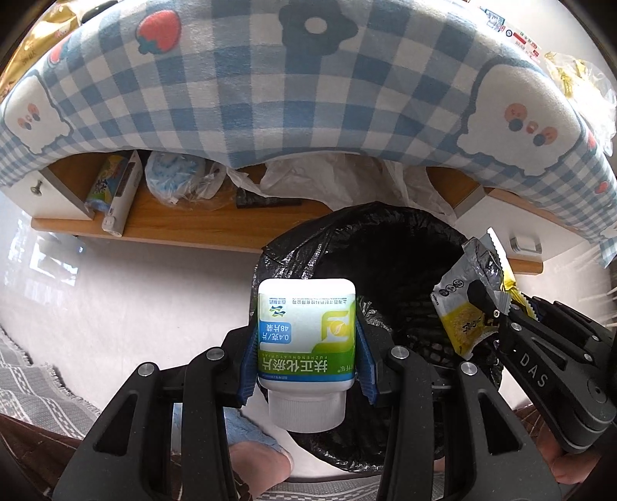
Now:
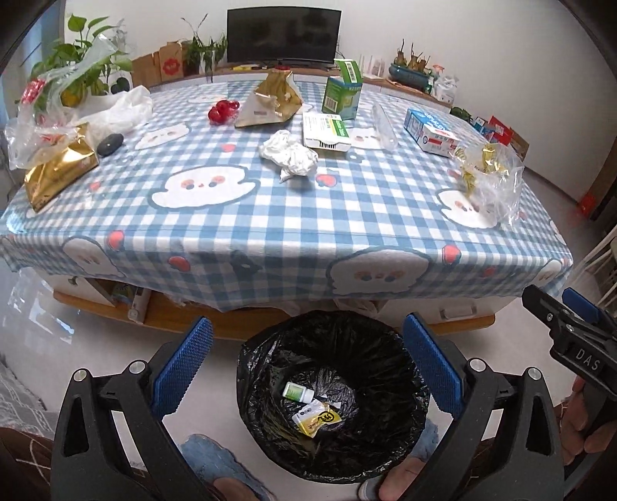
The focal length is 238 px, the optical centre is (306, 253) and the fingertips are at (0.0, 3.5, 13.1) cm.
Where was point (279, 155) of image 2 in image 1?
out of view
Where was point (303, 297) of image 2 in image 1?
[400, 145]
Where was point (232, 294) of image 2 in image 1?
[264, 113]
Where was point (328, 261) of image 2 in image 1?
[487, 55]
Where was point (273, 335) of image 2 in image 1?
[317, 234]
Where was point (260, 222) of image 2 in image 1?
out of view
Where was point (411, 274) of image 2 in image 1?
[560, 143]
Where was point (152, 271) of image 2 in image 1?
[106, 83]
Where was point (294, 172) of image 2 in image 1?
out of view
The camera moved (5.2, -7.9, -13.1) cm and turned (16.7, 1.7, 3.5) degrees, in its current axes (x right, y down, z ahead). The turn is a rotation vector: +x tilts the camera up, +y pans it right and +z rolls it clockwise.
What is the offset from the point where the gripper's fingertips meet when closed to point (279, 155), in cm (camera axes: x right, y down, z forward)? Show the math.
Same point in image 1: out of view, so can't triangulate
Depth by eye: about 24.7 cm
Right of the camera: about -3.0 cm
Down from the camera: about -10.8 cm
Offset = (right, down, depth) - fingertips = (-3.0, -10.8, 24.7) - (0.0, 3.5, 13.1) = (-3.0, -14.3, 11.6) cm
Is that point where the fingertips would close? no
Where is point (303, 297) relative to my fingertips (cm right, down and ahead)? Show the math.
Same point in image 1: (400, 145)
Lens distortion: too large to triangulate
Depth by eye: about 26.8 cm
Right of the camera = (x - centre x) * depth / focal length = (303 - 306) * 26.8 / 238 = -0.3 cm
Down from the camera = (y - centre y) * depth / focal length = (297 - 253) * 26.8 / 238 = 5.0 cm
Offset = (right, down, depth) - fingertips = (-0.3, 5.0, 26.8) - (0.0, 3.5, 13.1) = (-0.3, 1.5, 13.7) cm
Is that point where the fingertips would close? no
